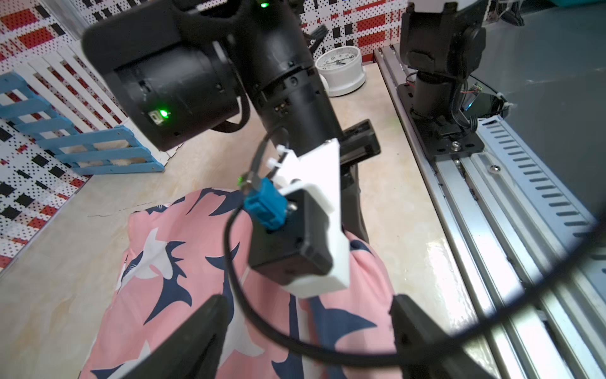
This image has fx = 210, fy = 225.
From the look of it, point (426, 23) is 24.5 cm from the camera.
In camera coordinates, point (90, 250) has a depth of 34.8 cm.
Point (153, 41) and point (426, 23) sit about 27.9 cm from each other.
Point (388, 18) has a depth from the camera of 52.1 cm.
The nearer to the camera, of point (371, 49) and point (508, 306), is point (508, 306).
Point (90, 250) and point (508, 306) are 55.6 cm apart.
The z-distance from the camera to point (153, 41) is 11.2 cm.
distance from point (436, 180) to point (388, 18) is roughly 44.9 cm
